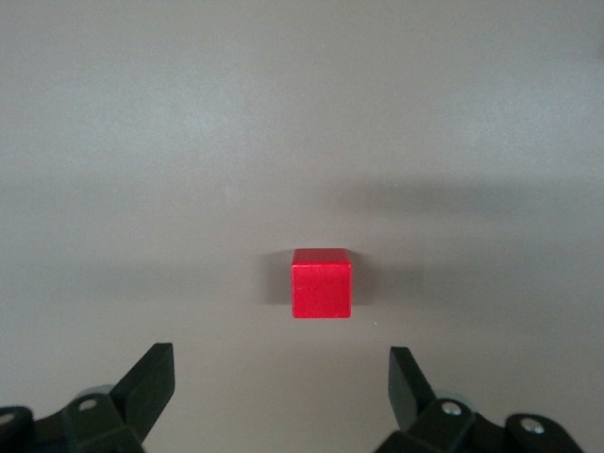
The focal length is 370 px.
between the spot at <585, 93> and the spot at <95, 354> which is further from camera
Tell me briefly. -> Farther: the spot at <95, 354>
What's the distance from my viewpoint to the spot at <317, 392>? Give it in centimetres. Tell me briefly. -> Estimated at 37.9 centimetres.
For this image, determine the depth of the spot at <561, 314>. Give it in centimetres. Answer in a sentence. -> The spot at <561, 314> sits about 35.3 centimetres away.
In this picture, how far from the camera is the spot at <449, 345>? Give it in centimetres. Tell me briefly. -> Roughly 36.3 centimetres.
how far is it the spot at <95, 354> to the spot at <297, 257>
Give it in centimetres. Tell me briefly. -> Approximately 24.6 centimetres.
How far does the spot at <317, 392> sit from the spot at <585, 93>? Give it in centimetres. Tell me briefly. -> 37.3 centimetres or so.
